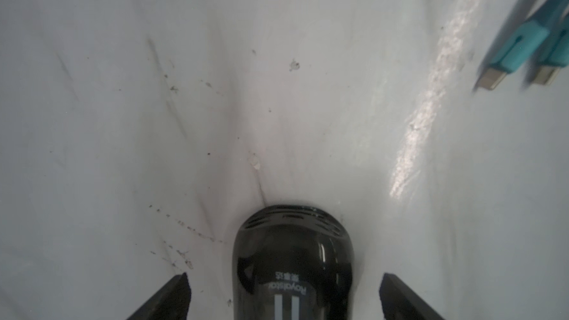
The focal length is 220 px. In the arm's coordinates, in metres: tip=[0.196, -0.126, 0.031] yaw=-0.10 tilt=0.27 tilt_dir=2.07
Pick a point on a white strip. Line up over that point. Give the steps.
White strip: pixel (294, 298)
Going straight down, the gripper lands at: (286, 288)
Offset right in the picture ~ 0.004 m
Offset up in the picture ~ 0.001 m
Picture right, in the arm's axes = (cos(yaw), sin(yaw)) = (cos(-0.10), sin(-0.10)) = (0.995, -0.100)
Picture up, in the arm's axes = (-sin(yaw), cos(yaw)) = (0.100, 0.995)
Move = offset right * picture right + offset up * picture up = 0.004 * (0.995, -0.100) + 0.001 * (0.100, 0.995) = (0.004, 0.001) m
New position = tip + move = (0.196, -0.126) + (0.004, 0.001) = (0.200, -0.125) m
Distance to move = sqrt(0.004**2 + 0.001**2) = 0.004 m
Lined up already (within 0.02 m)? 0.004 < 0.02, so yes
